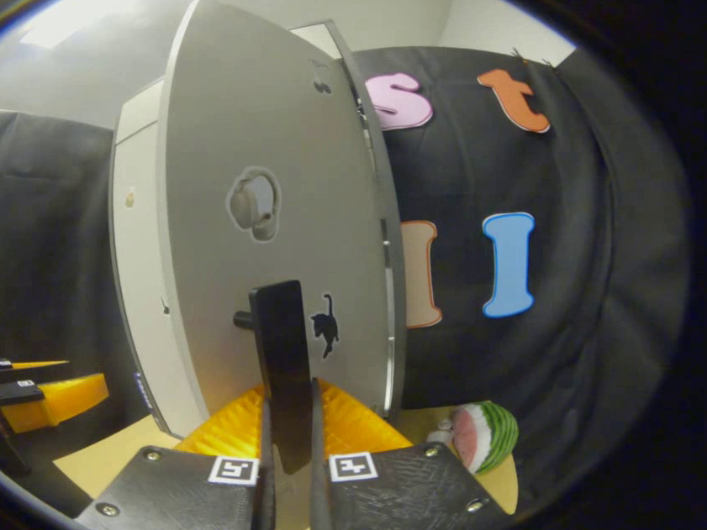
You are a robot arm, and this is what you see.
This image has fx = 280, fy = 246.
(1) If you stretched a string from the point at column 440, row 103 straight to the point at column 495, row 221, how long would it be? I need it in inches. A rough figure will do. Leave out the unit.
Solution: 13
(2) How far does the point at column 57, row 259 lie from the point of view of this shot? I need it in inches. A rough figure will do. Leave out the unit.
Solution: 13
(3) Estimate the camera's range to the point at column 413, row 88. I need it in inches. A rough figure will do. Leave out the unit.
Solution: 20
